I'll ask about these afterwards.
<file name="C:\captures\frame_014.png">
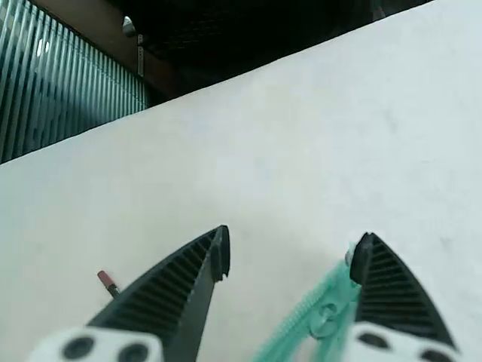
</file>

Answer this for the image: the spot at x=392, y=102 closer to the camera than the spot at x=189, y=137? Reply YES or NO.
YES
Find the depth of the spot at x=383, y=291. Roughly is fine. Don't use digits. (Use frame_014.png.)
nine centimetres
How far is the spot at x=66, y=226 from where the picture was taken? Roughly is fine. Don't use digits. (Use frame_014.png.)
forty-three centimetres
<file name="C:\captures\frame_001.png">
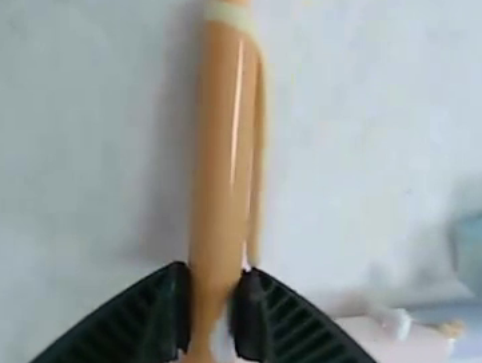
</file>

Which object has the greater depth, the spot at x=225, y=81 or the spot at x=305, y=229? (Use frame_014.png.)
the spot at x=225, y=81
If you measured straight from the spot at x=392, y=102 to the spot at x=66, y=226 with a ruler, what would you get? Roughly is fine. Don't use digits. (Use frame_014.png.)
forty-one centimetres
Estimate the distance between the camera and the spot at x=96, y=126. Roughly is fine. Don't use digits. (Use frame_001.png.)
thirteen centimetres
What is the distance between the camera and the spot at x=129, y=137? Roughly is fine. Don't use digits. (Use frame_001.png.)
fourteen centimetres
